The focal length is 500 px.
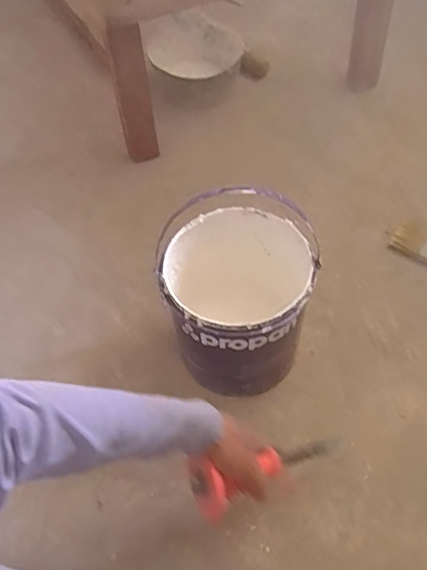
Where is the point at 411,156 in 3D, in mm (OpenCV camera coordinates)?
(370, -236, 958)

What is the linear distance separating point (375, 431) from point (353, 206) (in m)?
0.411

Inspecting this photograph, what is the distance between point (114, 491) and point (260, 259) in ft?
1.195

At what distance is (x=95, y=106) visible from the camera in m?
1.104

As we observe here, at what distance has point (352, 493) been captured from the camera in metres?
0.610

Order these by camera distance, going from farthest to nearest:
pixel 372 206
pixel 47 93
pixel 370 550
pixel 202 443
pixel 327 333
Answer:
pixel 47 93
pixel 372 206
pixel 327 333
pixel 370 550
pixel 202 443

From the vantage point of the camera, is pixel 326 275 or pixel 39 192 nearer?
pixel 326 275

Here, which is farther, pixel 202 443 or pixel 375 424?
pixel 375 424

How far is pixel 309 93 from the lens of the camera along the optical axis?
1.117 meters

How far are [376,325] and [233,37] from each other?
0.710 metres

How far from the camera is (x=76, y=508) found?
23.93 inches

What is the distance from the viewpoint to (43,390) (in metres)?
0.388

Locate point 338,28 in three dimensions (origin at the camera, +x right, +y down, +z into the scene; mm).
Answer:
(300, -605, 1257)

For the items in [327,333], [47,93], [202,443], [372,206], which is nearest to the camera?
[202,443]

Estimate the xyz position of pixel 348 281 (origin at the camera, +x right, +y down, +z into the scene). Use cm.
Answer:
(21.3, -0.4, 79.0)

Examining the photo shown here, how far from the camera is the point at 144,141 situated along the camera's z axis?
95.9 centimetres

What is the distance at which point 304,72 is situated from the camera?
1161 millimetres

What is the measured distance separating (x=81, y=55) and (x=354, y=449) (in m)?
1.037

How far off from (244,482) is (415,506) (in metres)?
0.246

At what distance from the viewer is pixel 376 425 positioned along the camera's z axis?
66.3 cm

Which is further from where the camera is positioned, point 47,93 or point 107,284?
point 47,93

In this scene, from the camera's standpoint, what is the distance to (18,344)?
0.746 meters

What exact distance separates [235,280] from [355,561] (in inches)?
15.53
